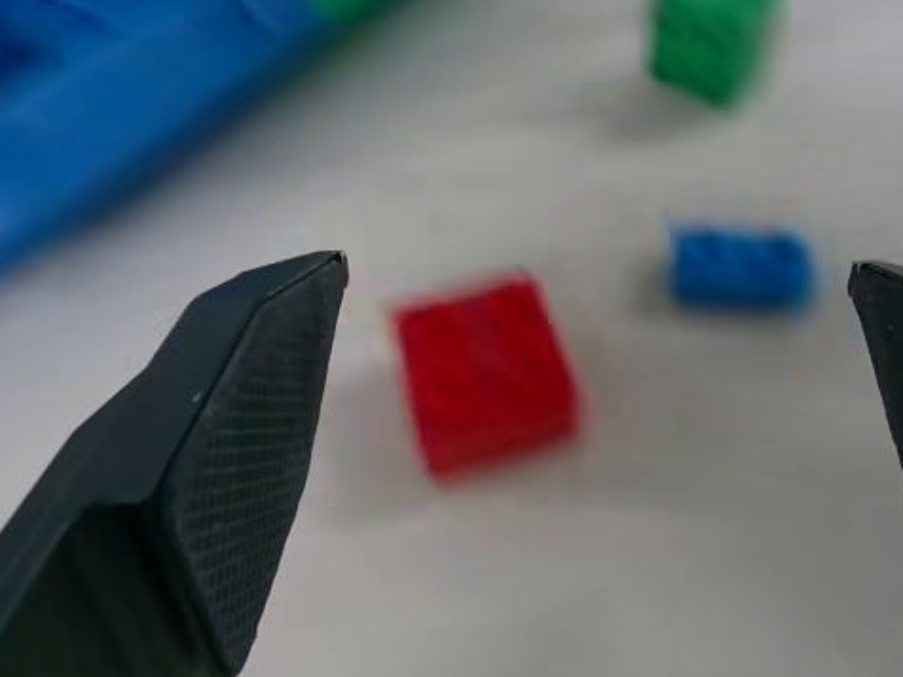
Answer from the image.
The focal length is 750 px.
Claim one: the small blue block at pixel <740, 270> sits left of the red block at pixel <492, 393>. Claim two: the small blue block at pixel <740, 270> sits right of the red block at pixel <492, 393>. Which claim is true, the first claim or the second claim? The second claim
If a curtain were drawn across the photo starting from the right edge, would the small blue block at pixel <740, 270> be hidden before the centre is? Yes
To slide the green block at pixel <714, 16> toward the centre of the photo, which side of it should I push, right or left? Right
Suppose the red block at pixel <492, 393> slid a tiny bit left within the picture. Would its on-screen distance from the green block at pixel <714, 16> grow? Yes
